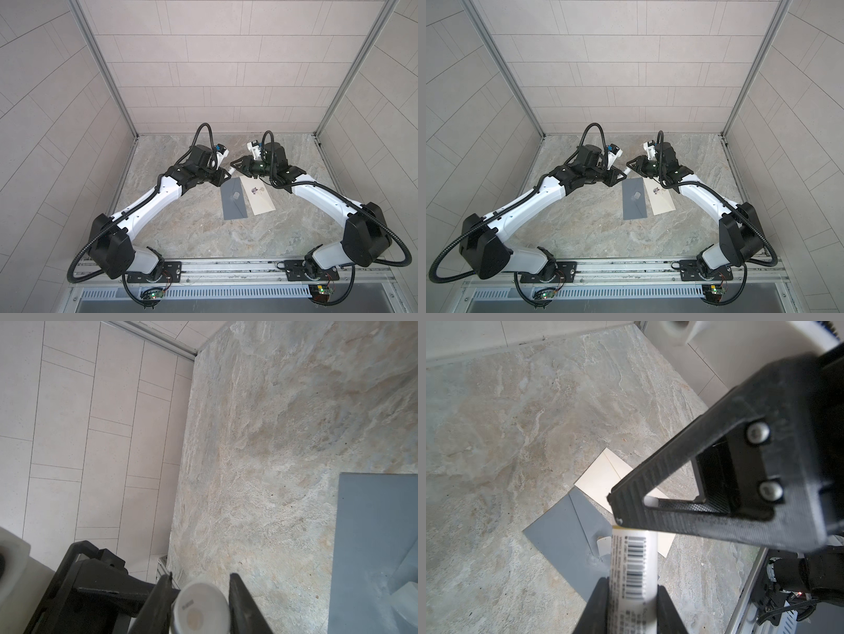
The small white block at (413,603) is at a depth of 170 millimeters.
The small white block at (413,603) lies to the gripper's right.
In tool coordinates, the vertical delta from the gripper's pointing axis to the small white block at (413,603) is 82 millimeters down.
